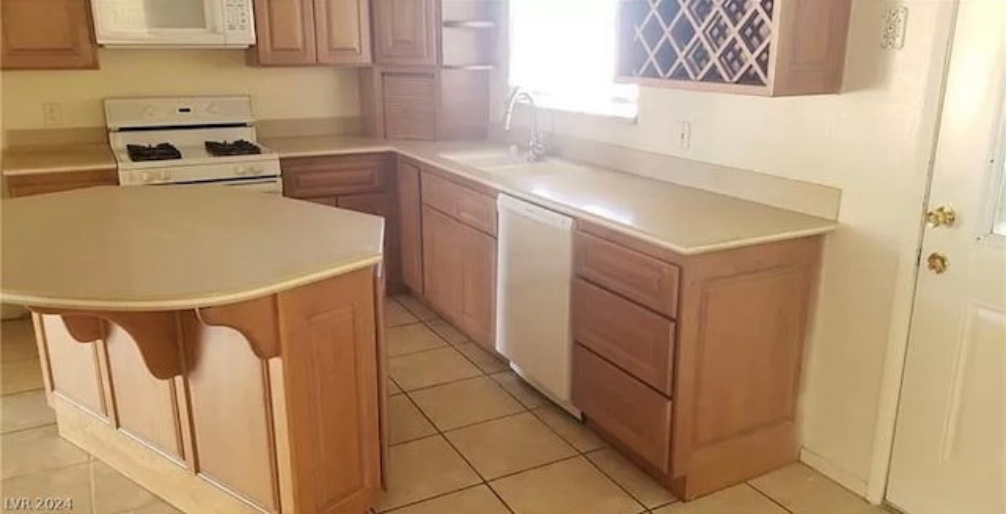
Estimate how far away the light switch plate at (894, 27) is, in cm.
227.5
